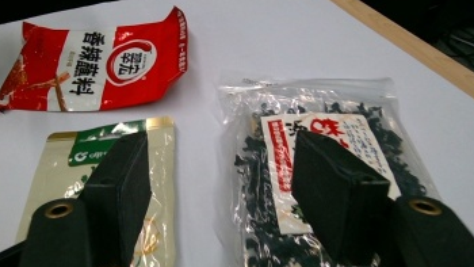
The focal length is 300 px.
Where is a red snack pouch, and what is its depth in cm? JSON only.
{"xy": [106, 68], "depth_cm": 35.8}
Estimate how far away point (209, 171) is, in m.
0.27
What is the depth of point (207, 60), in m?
0.37
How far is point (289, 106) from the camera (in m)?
0.30
